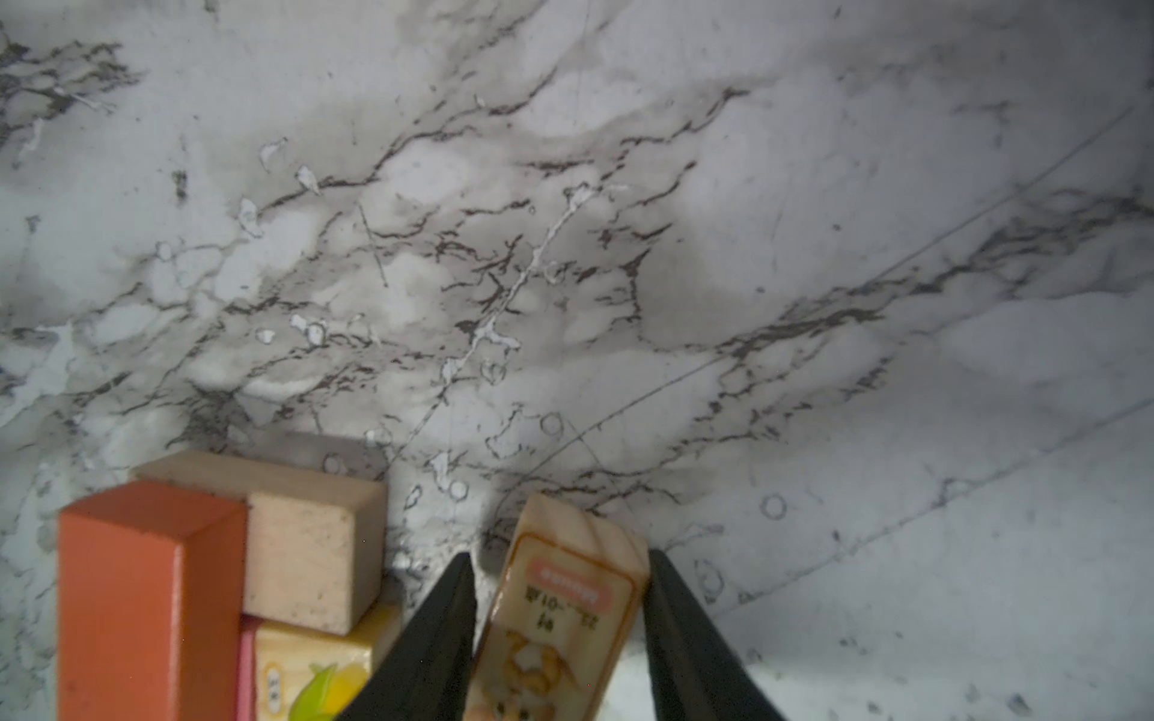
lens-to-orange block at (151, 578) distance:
8.1 cm
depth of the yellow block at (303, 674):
9.6 cm
